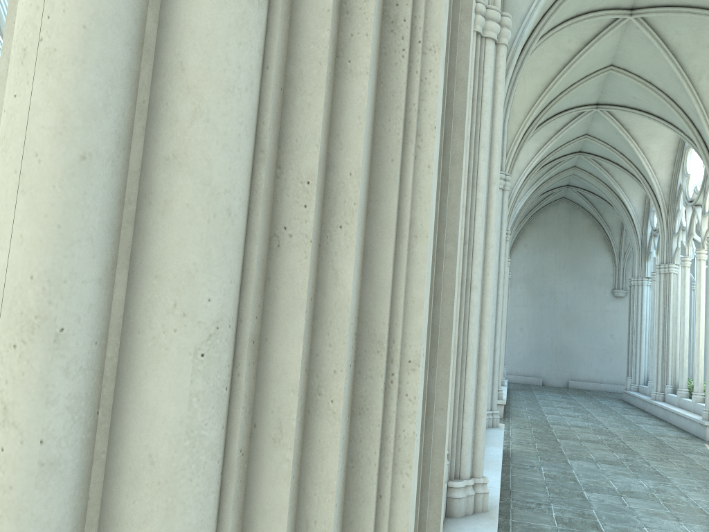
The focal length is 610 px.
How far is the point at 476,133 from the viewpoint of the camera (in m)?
4.55

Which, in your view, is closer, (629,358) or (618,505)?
(618,505)

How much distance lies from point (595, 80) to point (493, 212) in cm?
1117

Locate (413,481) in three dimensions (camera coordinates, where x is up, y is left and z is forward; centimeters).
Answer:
(-26, -7, 76)

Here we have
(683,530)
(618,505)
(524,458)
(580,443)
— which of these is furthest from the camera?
(580,443)

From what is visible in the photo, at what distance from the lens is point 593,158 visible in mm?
19695

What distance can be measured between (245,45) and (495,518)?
4172 millimetres

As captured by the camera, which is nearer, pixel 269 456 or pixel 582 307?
pixel 269 456

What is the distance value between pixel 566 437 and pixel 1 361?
1141cm

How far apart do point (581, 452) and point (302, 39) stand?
9794mm

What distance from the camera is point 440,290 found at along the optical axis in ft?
3.81

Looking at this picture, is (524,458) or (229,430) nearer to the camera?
(229,430)

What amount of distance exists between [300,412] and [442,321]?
0.52 metres

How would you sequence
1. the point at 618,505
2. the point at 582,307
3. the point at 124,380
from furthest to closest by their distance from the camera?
the point at 582,307
the point at 618,505
the point at 124,380

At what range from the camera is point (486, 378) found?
14.6ft

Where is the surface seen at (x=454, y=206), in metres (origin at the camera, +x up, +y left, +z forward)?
(0.11, -0.19, 1.19)

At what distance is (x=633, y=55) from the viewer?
12707mm

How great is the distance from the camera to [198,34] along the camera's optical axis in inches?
26.1

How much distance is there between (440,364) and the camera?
116 cm

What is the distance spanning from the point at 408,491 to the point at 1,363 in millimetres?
469

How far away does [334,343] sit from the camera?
72 centimetres

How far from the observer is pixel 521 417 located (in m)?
13.3

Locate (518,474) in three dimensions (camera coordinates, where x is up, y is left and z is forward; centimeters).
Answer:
(-251, -197, 738)
